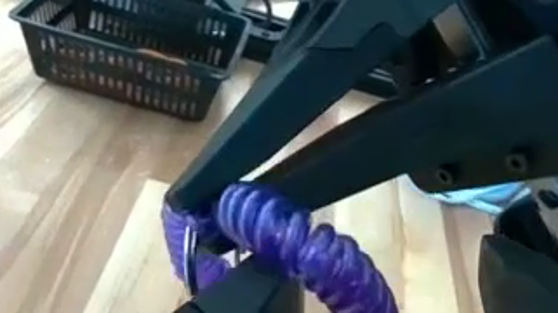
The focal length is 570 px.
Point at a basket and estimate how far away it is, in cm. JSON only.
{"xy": [185, 44], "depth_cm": 50.3}
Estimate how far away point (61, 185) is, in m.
0.354
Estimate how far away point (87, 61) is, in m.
0.412
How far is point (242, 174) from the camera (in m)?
0.099
